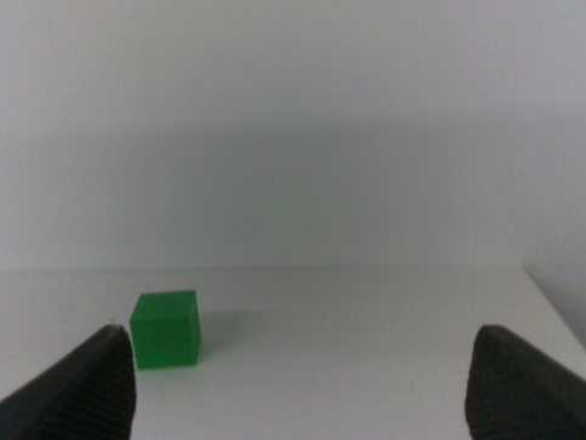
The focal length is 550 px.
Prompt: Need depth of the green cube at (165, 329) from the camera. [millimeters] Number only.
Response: 467

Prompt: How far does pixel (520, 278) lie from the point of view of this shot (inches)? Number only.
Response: 24.9

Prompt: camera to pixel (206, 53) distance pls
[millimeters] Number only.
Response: 577

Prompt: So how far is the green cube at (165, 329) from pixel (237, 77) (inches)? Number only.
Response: 10.9

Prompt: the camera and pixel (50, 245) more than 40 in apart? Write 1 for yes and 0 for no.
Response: 0

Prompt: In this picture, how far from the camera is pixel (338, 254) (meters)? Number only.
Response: 0.659

